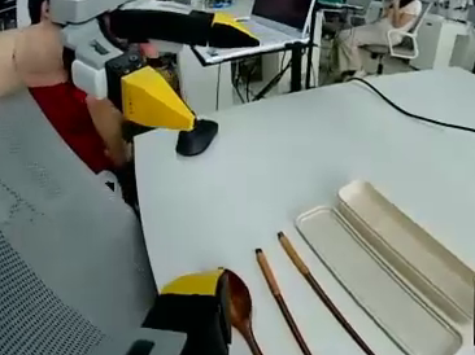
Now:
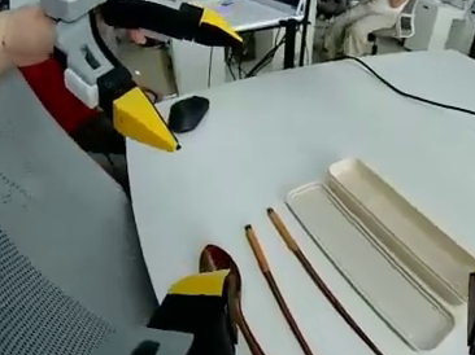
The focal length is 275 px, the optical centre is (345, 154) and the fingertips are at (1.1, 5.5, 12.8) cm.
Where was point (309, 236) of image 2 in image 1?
[320, 260]
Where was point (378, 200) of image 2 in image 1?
[387, 223]
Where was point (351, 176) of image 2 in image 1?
[360, 200]
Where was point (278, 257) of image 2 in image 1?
[289, 280]
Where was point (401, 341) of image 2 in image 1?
out of view
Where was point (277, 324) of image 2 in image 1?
[287, 346]
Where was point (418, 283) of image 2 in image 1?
[427, 303]
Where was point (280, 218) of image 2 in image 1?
[291, 242]
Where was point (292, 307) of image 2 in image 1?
[302, 330]
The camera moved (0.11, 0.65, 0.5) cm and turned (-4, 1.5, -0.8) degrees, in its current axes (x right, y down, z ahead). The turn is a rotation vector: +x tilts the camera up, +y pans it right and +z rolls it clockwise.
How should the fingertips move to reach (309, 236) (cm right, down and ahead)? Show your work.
Same point in image 1: (320, 260)
Lens distortion: small
Without the rotation = (320, 260) rotated by (4, -1.5, 0.8) degrees = (312, 238)
Disparity in x = 312 − 309 = 3 px, too small to triangulate
Depth ≈ 29.4 cm
Right of the camera ≈ -4.0 cm
Down from the camera ≈ 9.1 cm
Offset = (right, down, depth) − fingertips = (-4.0, 9.1, 29.4) − (1.1, 5.5, 12.8) = (-5.1, 3.6, 16.6) cm
Between the fingers? no
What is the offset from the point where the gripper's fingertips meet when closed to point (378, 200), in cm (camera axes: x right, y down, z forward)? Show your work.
Same point in image 1: (387, 223)
Lens distortion: small
Without the rotation = (387, 223) rotated by (4, -1.5, 0.8) degrees = (378, 203)
Disparity in y = 203 − 200 = 3 px, too small to triangulate
Depth ≈ 34.0 cm
Right of the camera = (x − centre x) × depth ÷ focal length = (378 − 345) × 34.0 ÷ 275 = 4.1 cm
Down from the camera = (y − centre y) × depth ÷ focal length = (200 − 154) × 34.0 ÷ 275 = 5.7 cm
Offset = (right, down, depth) − fingertips = (4.1, 5.7, 34.0) − (1.1, 5.5, 12.8) = (3.0, 0.2, 21.2) cm
Between the fingers? no
